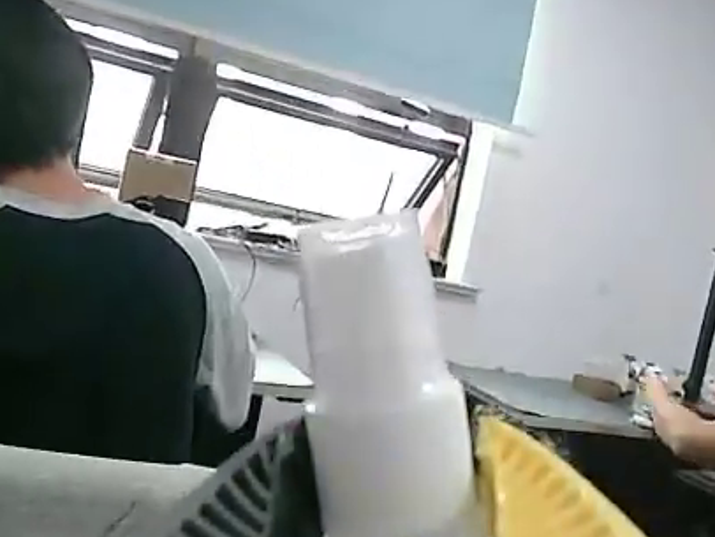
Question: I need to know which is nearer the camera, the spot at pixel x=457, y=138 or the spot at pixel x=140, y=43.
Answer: The spot at pixel x=140, y=43.

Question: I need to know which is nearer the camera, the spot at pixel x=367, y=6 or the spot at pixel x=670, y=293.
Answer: The spot at pixel x=367, y=6.

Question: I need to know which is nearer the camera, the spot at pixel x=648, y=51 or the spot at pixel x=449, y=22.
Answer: The spot at pixel x=449, y=22.

